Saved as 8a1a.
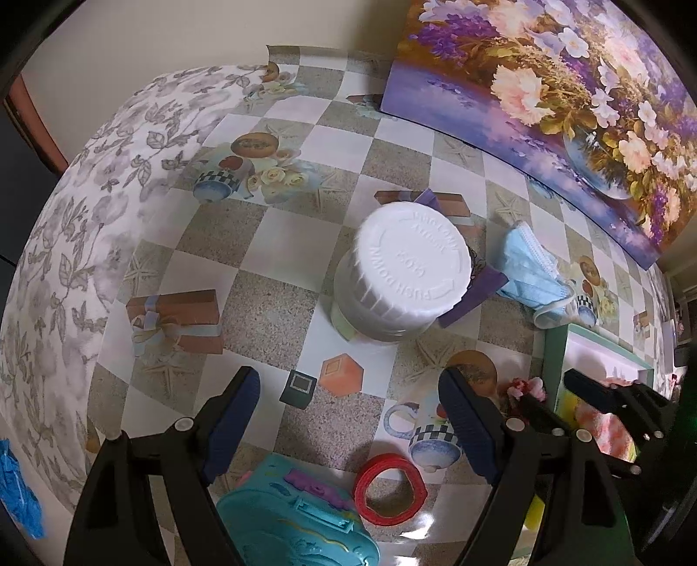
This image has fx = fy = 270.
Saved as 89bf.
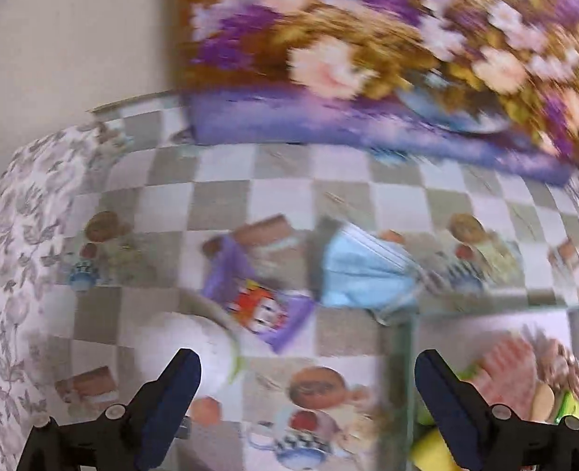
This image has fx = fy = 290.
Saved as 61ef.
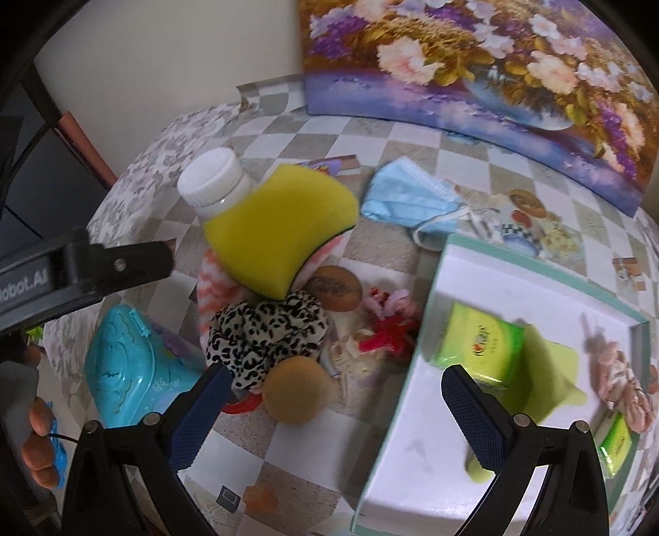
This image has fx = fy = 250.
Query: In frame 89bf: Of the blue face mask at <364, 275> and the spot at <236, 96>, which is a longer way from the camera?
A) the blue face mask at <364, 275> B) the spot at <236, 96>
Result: B
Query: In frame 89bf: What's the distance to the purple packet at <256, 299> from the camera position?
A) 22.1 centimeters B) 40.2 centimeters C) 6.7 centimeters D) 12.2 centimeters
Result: A
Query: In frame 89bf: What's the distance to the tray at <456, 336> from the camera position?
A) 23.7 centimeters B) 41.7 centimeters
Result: A
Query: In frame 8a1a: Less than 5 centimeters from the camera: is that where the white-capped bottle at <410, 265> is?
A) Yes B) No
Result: B
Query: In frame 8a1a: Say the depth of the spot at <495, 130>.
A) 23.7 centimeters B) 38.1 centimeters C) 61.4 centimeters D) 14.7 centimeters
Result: A
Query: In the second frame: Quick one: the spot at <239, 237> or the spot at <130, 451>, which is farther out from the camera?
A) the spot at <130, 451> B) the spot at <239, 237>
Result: B
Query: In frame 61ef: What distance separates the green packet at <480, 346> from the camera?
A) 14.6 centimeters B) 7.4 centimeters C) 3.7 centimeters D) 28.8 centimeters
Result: A
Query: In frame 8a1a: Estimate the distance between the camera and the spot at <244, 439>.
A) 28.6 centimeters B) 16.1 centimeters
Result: B
